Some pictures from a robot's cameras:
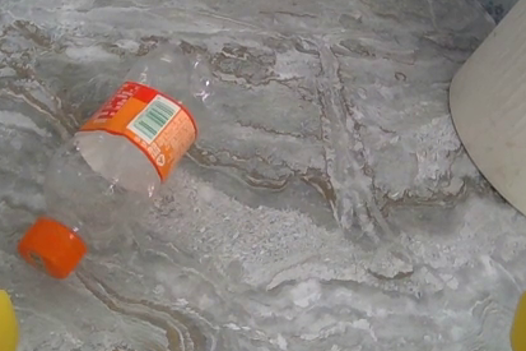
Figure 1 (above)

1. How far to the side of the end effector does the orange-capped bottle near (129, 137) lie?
Left 2.9in.
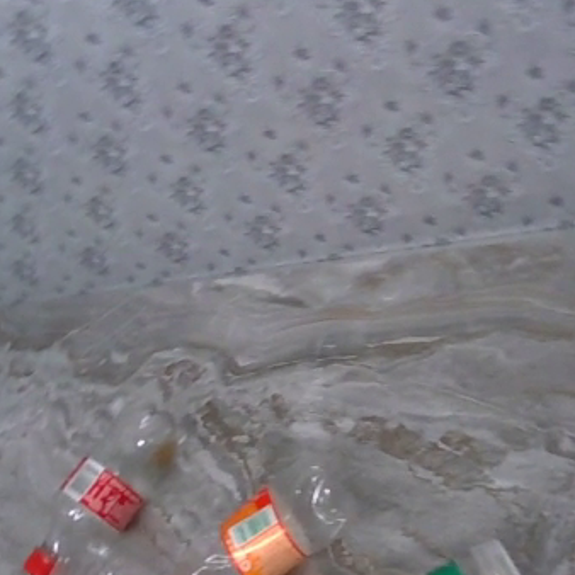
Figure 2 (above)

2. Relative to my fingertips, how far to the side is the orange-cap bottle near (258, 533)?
Left 1.0in.
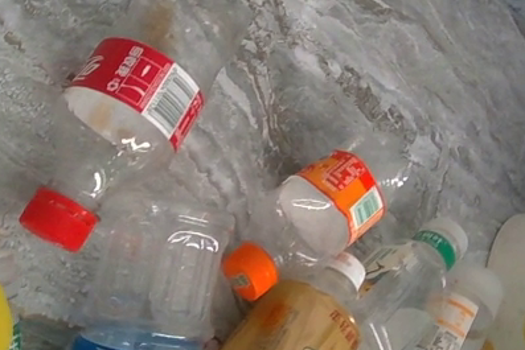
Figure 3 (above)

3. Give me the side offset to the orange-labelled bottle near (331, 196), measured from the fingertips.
Right 1.7in.
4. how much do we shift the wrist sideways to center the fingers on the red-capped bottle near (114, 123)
Left 2.7in.
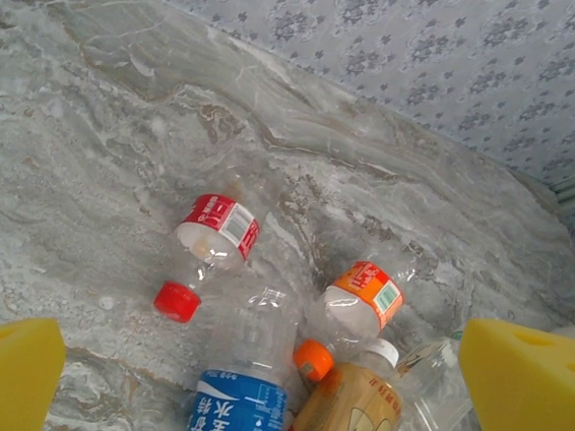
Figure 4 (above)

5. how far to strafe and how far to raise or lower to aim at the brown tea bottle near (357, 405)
Right 2.9in / down 7.9in.
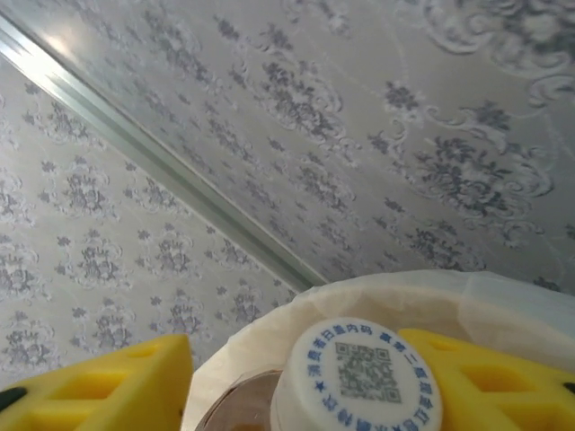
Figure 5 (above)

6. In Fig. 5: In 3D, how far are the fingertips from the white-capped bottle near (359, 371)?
1.3in.
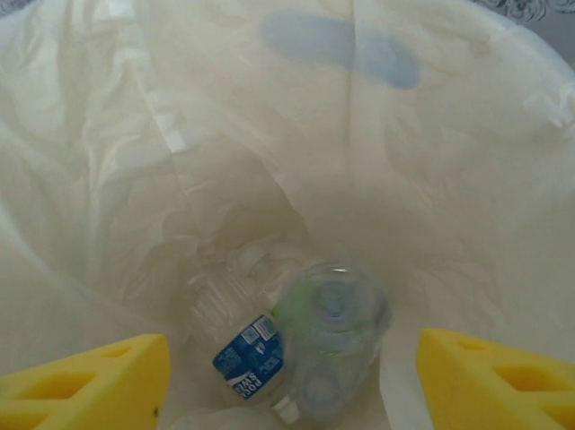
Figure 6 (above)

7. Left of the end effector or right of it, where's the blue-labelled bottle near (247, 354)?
Left.
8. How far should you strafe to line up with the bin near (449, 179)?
Right 3.3in.
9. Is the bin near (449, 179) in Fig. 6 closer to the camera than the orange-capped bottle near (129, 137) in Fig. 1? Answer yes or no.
Yes.
